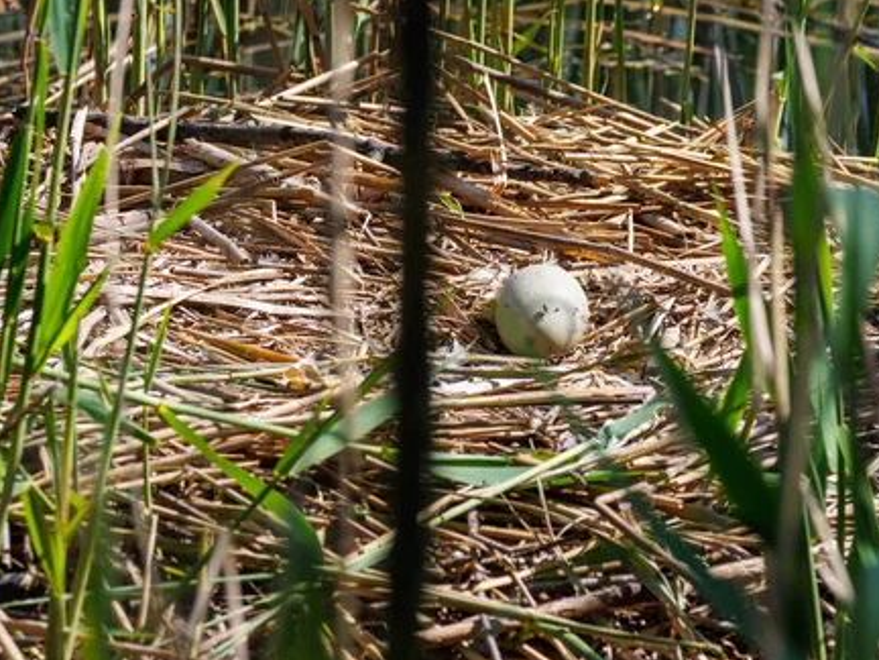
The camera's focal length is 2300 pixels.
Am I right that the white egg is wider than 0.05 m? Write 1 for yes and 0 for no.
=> 1
